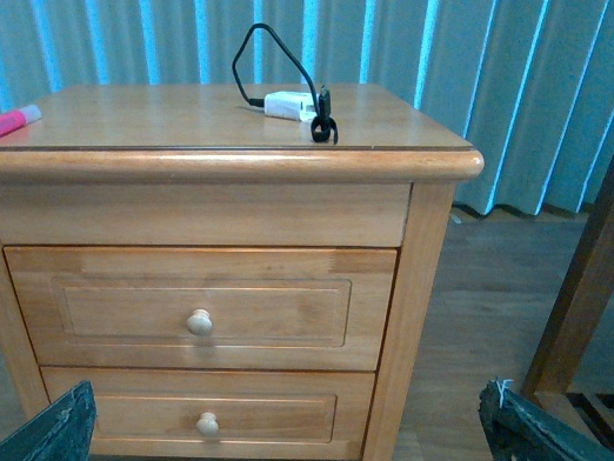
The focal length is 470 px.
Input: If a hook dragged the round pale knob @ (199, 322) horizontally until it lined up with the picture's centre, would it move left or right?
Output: Right.
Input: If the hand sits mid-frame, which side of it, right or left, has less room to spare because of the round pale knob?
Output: Left.
